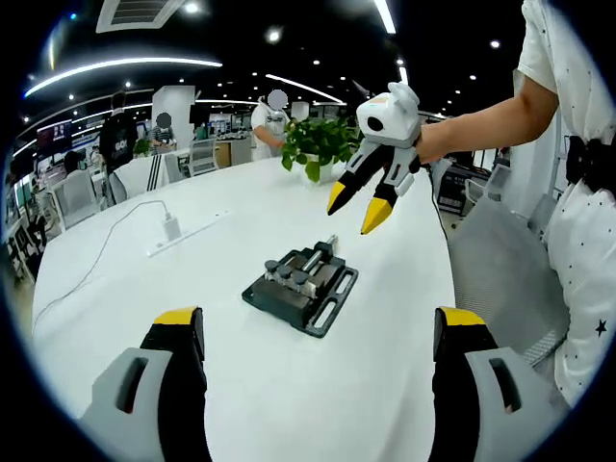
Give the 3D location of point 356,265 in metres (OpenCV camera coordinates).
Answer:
(0.078, 0.078, 0.373)

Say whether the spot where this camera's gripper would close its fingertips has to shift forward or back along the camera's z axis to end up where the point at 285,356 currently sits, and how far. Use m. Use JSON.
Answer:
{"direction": "forward", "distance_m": 0.085}

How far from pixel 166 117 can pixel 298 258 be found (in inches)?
173.38

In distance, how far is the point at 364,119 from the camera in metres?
0.24

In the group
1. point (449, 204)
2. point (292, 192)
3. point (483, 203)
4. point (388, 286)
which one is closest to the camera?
point (388, 286)

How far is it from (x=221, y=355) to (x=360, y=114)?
13.83 inches

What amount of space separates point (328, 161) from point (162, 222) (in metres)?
0.66

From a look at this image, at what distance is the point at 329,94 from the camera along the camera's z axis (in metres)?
5.27

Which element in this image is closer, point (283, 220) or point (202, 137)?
point (283, 220)

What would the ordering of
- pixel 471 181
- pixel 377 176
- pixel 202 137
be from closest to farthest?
pixel 377 176 < pixel 471 181 < pixel 202 137

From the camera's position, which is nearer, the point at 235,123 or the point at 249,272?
the point at 249,272

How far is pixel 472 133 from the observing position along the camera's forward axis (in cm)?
22.1

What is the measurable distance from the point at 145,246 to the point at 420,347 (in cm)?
58.2

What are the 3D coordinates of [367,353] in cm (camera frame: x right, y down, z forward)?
(6.3, 15.9, 20.6)

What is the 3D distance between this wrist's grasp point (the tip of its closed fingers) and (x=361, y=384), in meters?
0.14

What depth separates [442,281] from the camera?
1.063ft

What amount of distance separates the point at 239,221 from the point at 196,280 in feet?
0.78

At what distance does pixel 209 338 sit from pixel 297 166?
1.16m

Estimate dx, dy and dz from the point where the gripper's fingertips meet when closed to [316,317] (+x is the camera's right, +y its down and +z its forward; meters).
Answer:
(-0.002, 0.068, 0.140)

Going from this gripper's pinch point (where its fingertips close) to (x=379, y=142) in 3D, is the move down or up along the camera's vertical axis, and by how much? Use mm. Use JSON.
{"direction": "up", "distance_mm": 176}

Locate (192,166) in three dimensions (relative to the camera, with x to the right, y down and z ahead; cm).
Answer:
(-192.9, -90.4, 267.2)

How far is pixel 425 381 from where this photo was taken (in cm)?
15.9

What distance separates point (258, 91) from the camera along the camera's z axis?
526.6 centimetres

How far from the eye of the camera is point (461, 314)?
0.258 feet

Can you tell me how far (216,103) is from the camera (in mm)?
4915

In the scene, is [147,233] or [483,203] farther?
[147,233]

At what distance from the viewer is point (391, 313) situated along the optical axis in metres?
0.27
